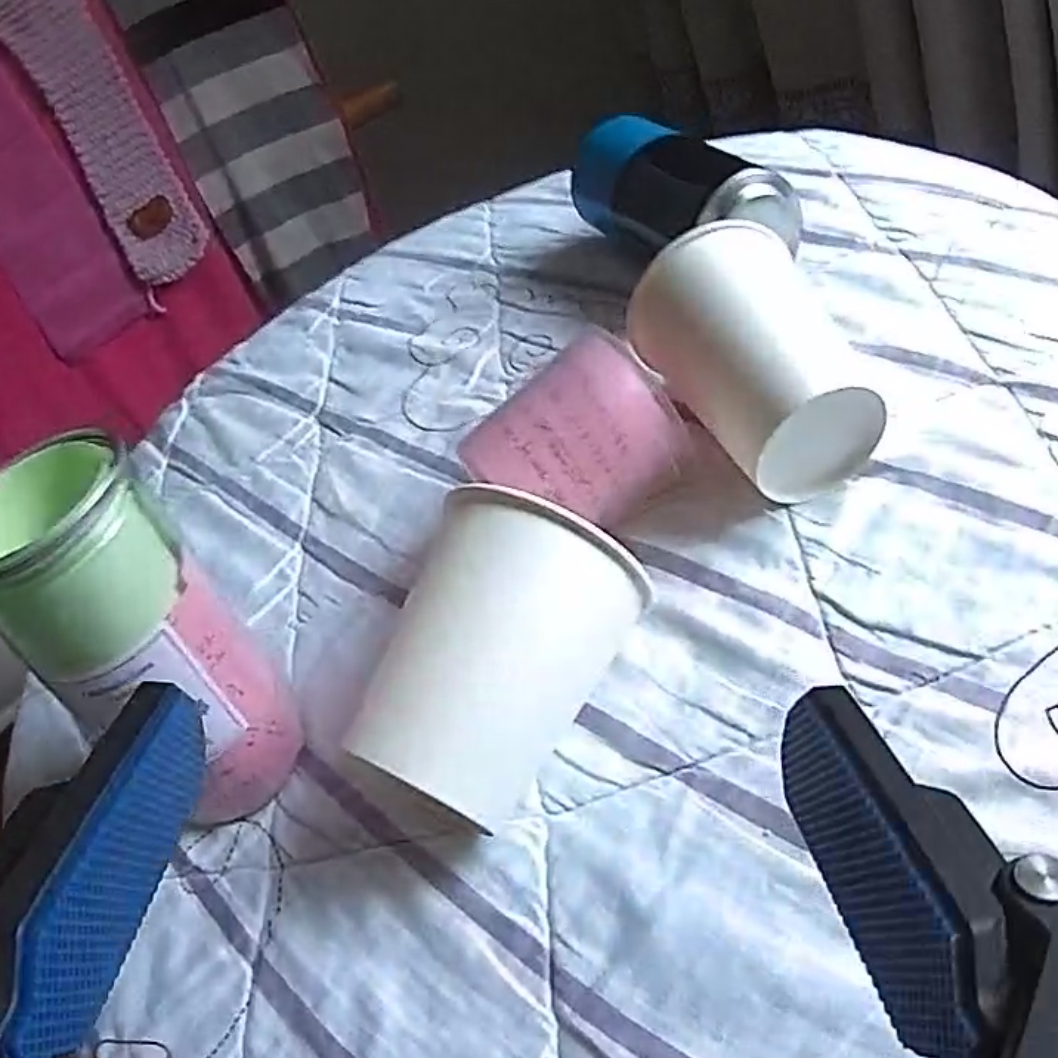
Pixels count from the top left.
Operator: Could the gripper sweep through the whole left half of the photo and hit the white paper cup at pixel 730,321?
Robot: No
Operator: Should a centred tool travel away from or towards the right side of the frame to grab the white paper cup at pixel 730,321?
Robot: Towards
